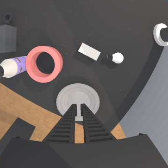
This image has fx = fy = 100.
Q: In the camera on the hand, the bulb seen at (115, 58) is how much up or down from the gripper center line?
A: Up 5.3 cm
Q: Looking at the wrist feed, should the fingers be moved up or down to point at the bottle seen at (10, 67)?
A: Up
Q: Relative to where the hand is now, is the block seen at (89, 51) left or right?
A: Right
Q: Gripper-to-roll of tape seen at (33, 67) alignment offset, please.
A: Left 13.8 cm, then up 2.3 cm
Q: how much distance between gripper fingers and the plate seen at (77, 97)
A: 22.5 cm
